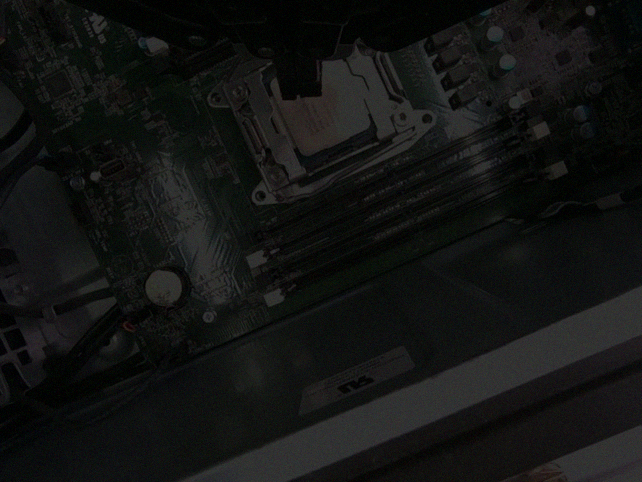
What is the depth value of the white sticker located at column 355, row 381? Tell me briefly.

I'd estimate 0.098 metres.

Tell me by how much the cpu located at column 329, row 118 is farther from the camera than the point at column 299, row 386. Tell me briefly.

The gap is 0.086 metres.

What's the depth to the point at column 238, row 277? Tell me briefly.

0.211 metres.

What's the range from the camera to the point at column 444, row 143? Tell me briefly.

It's roughly 0.203 metres from the lens.

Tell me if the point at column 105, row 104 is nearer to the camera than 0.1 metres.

No

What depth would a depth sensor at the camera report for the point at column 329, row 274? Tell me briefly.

The camera is 0.206 metres from the point at column 329, row 274.

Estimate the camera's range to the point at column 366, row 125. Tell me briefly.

It's about 0.197 metres away.

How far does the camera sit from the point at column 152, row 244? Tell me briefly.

The camera is 0.213 metres from the point at column 152, row 244.

